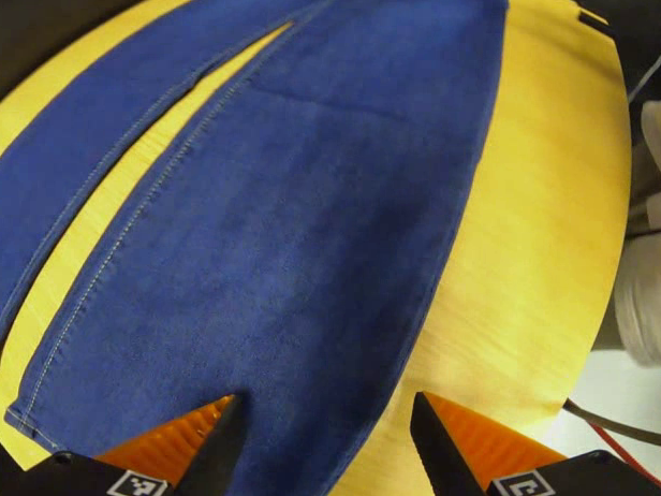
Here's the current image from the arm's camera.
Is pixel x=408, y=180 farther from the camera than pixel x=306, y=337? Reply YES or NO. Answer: YES
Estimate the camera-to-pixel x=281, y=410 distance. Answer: Around 5.3 in.
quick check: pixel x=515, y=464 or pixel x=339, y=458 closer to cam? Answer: Pixel x=515, y=464 is nearer the lens.
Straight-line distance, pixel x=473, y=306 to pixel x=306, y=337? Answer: Estimated: 3.1 in.
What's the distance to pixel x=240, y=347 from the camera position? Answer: 5.7 in.
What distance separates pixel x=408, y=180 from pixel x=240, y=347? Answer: They're about 4.9 in apart.
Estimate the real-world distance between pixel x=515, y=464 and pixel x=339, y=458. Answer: About 3.2 in apart.
